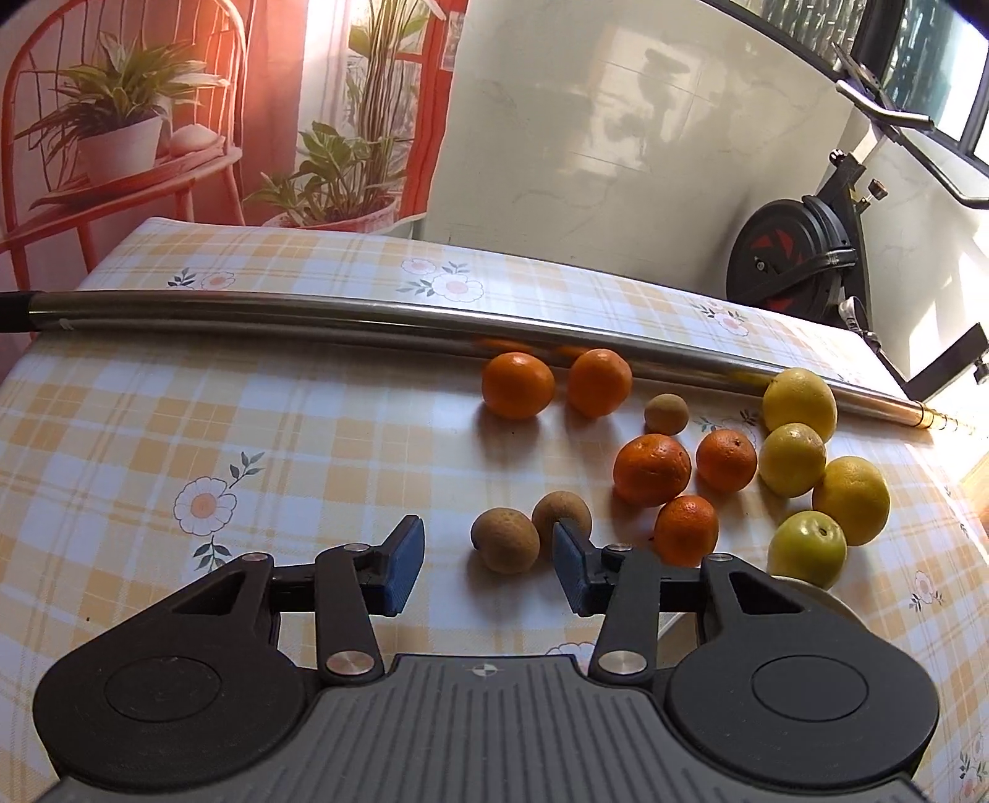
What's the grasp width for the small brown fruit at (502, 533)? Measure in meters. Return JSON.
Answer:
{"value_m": 0.025}
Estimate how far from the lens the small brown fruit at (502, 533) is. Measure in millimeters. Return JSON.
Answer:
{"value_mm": 178}
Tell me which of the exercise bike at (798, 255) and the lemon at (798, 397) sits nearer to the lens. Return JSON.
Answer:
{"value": "lemon"}
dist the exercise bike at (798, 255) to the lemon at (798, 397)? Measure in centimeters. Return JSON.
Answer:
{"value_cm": 106.7}
